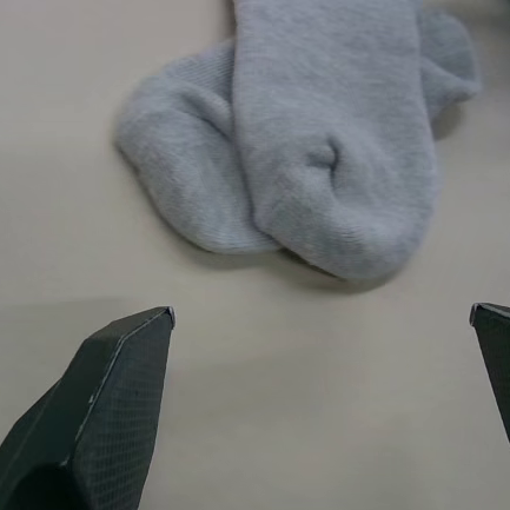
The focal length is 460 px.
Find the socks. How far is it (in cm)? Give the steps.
Position in the image: (308, 141)
Edge pixels: (136, 89), (433, 150)
Apparent size = √((433 − 136)² + (150 − 89)²) = 303 px
Real size ≈ 10.6 cm
Distance from the camera = focal length × real size / apparent size = 460 × 10.6 / 303 = 16.1 cm
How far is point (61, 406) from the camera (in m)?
0.062
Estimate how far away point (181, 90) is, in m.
0.146
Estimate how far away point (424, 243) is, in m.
0.160
